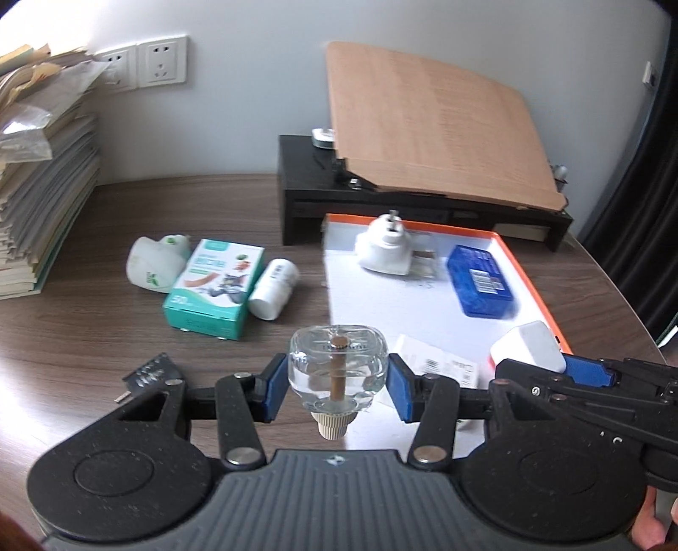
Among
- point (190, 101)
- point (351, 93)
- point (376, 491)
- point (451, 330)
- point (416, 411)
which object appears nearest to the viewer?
point (376, 491)

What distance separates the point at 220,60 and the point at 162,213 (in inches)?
9.81

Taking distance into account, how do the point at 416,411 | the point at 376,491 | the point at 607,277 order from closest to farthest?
1. the point at 376,491
2. the point at 416,411
3. the point at 607,277

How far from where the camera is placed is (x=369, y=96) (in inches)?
14.29

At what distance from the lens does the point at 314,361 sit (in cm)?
12.9

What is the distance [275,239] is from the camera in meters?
0.38

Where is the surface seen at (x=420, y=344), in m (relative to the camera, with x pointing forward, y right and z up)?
(0.260, 0.069, -0.046)

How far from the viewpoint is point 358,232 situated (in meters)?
0.35

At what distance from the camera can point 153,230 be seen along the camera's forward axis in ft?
1.17

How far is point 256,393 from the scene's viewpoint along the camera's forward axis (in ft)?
0.34

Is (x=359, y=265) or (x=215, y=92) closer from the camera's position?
(x=359, y=265)

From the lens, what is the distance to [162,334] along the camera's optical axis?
0.26 meters

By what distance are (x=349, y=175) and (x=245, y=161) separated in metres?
0.26

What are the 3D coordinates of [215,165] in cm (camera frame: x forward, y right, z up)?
(48.1, -20.9, 21.2)

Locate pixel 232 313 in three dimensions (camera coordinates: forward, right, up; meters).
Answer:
(0.251, -0.088, -0.019)

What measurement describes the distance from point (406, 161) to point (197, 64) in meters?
0.35

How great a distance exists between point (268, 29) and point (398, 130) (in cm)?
25.6

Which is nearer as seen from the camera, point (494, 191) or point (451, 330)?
point (451, 330)

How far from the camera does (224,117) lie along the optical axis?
0.43 metres

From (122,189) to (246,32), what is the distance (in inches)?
12.69

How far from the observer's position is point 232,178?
18.82 inches

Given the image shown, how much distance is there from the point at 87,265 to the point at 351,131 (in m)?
0.36

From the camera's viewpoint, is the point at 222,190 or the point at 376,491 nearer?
the point at 376,491
